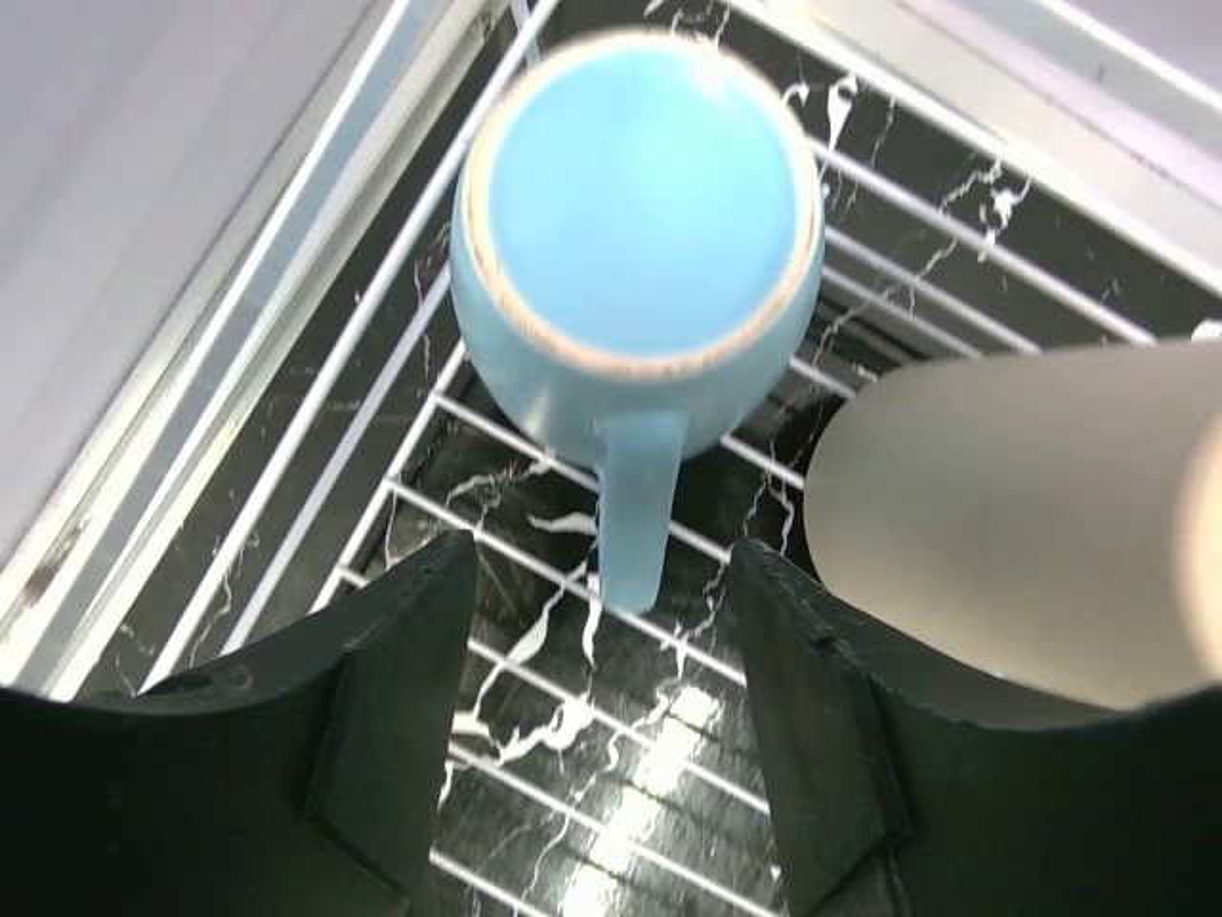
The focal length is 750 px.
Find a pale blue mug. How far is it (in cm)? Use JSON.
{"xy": [638, 228], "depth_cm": 11.7}
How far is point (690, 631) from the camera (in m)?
0.24
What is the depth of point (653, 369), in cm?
11.6
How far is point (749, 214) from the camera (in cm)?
11.7
